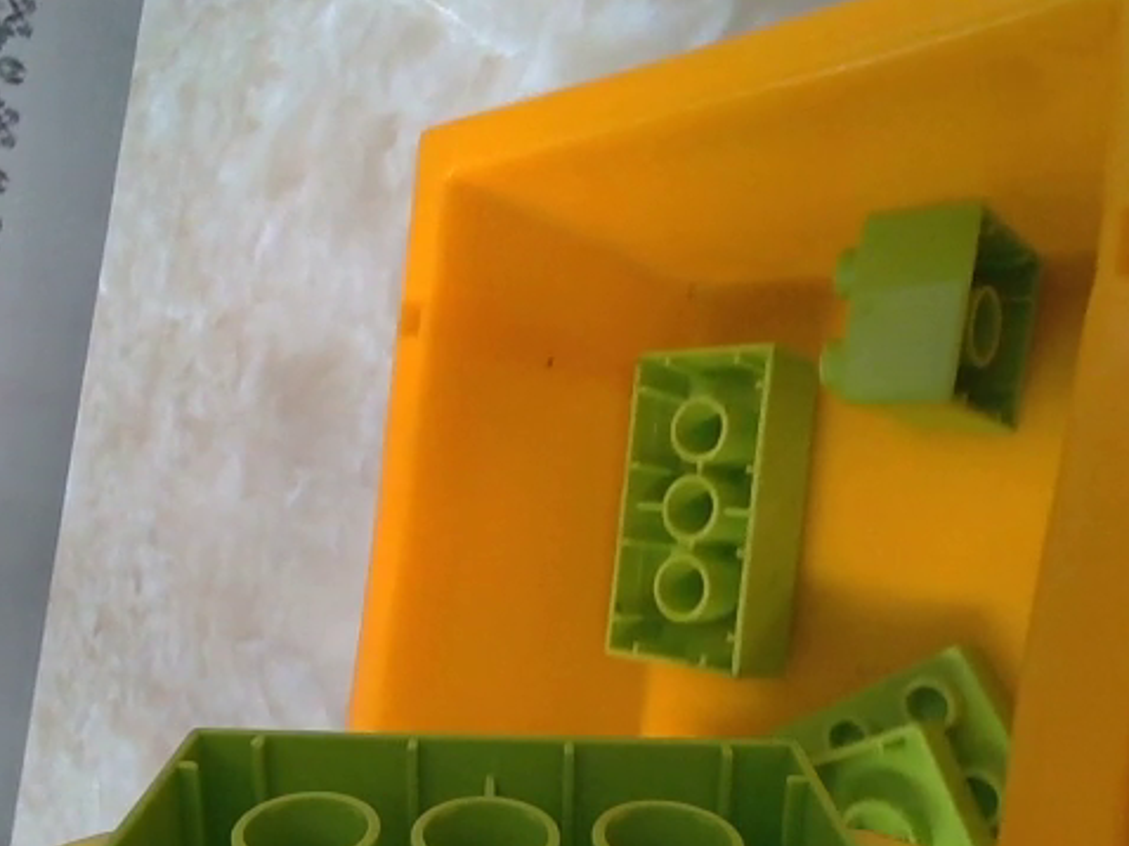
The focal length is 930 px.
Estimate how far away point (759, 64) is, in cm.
12.1
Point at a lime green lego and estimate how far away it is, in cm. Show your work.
Location: (721, 426)
Edge pixels: (695, 665), (731, 348)
Apparent size = sqrt((731 - 695)^2 + (665 - 348)^2) = 319 px
True size: about 6.3 cm
Depth = focal length * true size / apparent size = 930 * 6.3 / 319 = 18.4 cm
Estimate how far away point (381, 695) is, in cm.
16.8
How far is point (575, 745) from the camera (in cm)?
9.1
